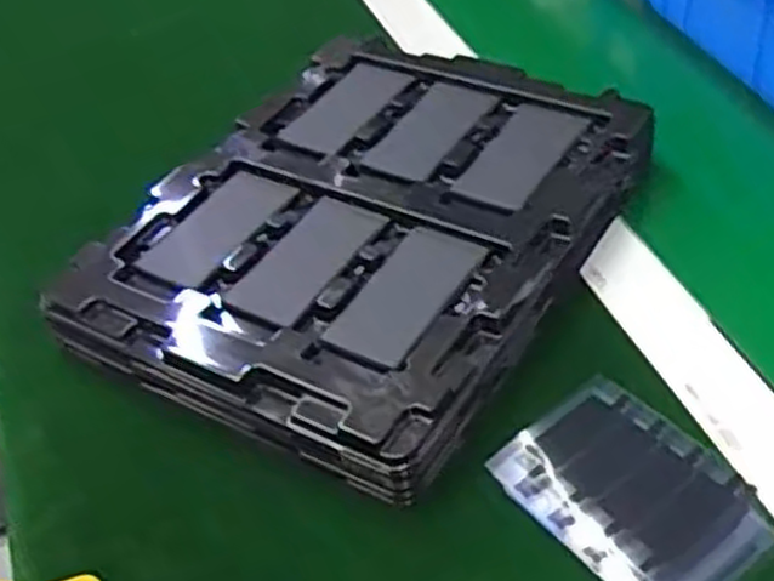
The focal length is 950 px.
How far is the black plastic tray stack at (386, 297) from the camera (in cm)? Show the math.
Edge pixels: (43, 312), (651, 112)
Actual size ≈ 34.5 cm
Size in pixels = √((651 − 43)² + (312 − 112)²) = 640 px
Depth = focal length × actual size ÷ size in pixels = 950 × 34.5 ÷ 640 = 51.2 cm
